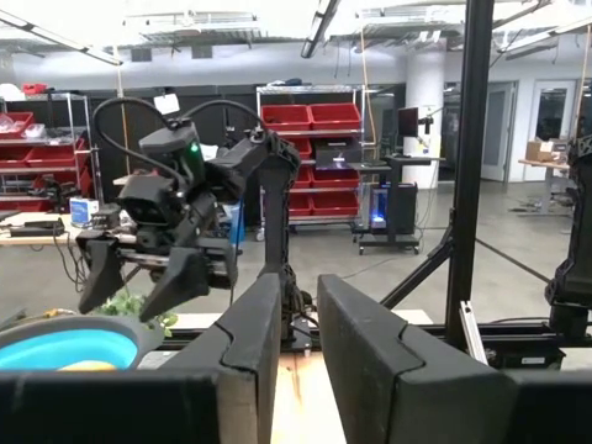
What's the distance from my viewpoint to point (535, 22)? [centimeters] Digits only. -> 501.4
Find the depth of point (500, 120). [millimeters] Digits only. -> 5518
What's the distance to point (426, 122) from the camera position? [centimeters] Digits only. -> 372.5
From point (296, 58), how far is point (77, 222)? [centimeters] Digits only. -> 371.4
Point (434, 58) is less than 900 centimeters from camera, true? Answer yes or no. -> yes
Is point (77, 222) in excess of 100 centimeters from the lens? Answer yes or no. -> yes
